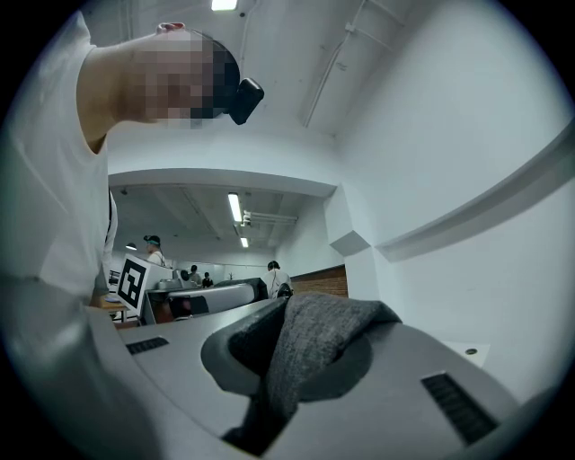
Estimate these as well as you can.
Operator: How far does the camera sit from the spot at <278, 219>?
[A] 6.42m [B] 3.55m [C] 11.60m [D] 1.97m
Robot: B
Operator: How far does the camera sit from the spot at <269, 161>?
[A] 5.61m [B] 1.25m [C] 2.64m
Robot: B
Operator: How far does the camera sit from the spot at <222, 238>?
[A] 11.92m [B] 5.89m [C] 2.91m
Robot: B
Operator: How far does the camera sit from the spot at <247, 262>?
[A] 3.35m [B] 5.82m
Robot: B
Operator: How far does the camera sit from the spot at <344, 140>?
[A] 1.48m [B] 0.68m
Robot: A
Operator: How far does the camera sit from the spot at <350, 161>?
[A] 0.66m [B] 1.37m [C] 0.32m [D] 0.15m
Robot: B
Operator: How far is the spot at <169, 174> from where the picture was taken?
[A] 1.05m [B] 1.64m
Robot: A
